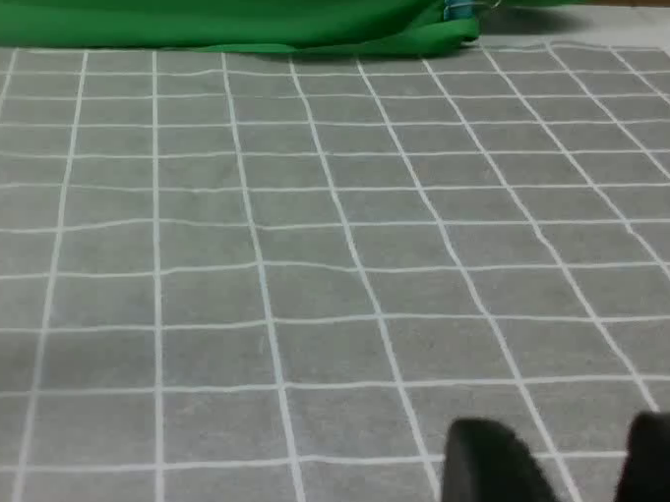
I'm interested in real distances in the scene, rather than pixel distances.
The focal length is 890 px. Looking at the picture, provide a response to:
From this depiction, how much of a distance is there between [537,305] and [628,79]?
283 mm

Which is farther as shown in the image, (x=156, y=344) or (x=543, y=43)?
(x=543, y=43)

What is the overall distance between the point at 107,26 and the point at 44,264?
26.2 centimetres

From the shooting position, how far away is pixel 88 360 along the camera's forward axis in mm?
349

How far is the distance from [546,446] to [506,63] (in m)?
0.365

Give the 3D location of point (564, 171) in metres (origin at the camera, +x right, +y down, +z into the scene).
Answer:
(0.127, -0.044, 0.515)

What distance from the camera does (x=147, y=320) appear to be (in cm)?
37.3

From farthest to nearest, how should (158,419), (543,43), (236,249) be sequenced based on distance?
(543,43)
(236,249)
(158,419)

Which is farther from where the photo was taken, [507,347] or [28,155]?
[28,155]

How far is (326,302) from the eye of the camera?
0.395 metres

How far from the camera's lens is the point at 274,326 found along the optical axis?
0.377 metres

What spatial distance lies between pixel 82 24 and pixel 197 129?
0.486ft

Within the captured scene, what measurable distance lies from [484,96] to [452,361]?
0.267 meters

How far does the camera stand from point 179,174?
0.477m

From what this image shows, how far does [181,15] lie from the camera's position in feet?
1.987

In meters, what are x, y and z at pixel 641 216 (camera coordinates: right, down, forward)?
(0.157, -0.018, 0.480)

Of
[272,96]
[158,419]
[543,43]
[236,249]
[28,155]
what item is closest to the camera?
[158,419]

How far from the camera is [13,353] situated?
13.70 inches

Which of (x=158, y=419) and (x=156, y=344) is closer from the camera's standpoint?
(x=158, y=419)

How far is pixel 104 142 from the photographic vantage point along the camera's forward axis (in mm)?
497

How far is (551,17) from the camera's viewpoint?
2.374 feet

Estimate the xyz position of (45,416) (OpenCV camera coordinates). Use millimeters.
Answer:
(-107, 61, 322)

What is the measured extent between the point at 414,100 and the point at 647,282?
204 mm
